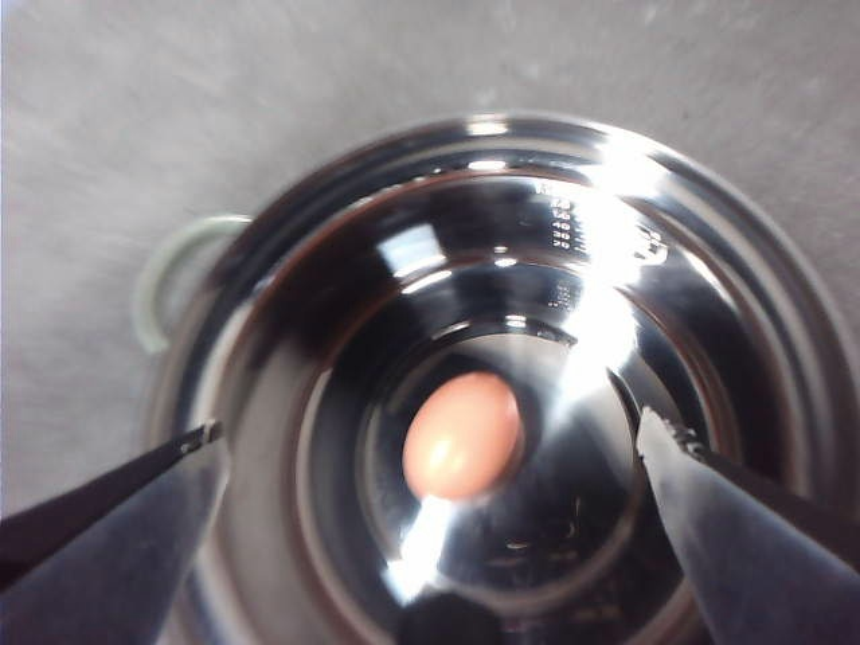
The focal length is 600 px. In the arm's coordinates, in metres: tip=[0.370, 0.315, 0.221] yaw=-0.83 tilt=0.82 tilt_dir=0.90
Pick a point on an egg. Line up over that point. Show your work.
Egg: pixel (464, 436)
Spot straight below the gripper: (494, 524)
Gap right in the image ≈ -0.008 m
Gap up in the image ≈ 0.028 m
Image right, in the arm's axes = (cos(yaw), sin(yaw)) = (cos(-0.83), sin(-0.83)) = (0.675, -0.738)
Image up, in the arm's axes = (-sin(yaw), cos(yaw)) = (0.738, 0.675)
Move = gap right * image right + gap up * image up = -0.008 * (0.675, -0.738) + 0.028 * (0.738, 0.675) = (0.015, 0.025) m
Target = tip + move = (0.370, 0.315) + (0.015, 0.025) = (0.385, 0.340) m
Distance to move = sqrt(0.015^2 + 0.025^2) = 0.029 m
Lined up before the move (within 0.02 m)? 0.029 >= 0.02, so no
